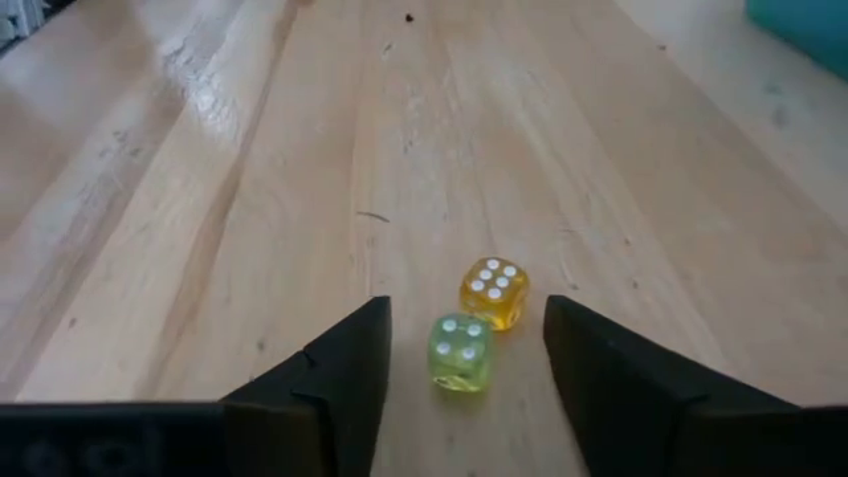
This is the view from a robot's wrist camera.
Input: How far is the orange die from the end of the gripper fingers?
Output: 1 cm
